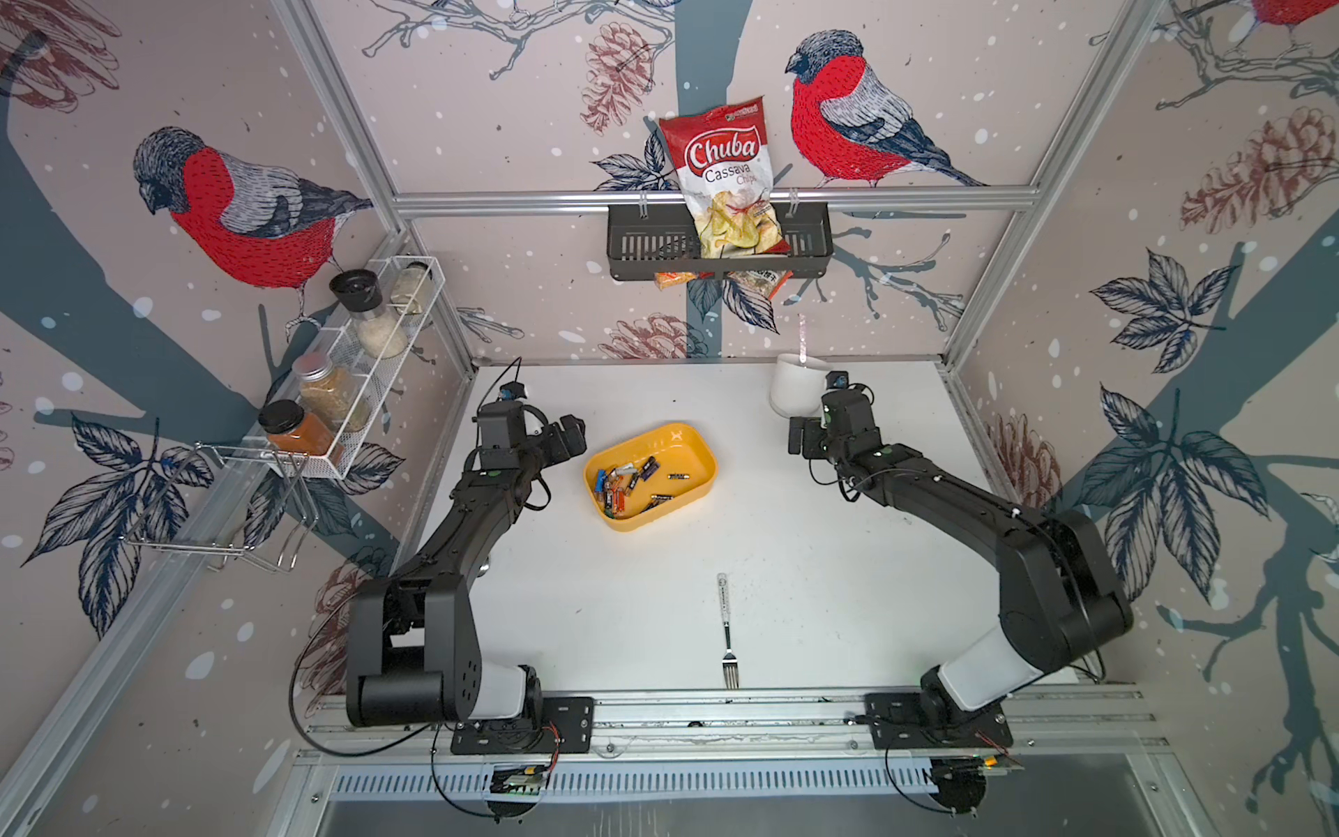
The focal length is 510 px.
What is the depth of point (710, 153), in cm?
83.1
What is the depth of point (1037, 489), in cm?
98.5
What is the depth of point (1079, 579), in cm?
49.1
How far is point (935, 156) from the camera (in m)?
0.925
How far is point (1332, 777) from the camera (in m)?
0.547
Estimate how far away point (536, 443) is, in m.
0.770
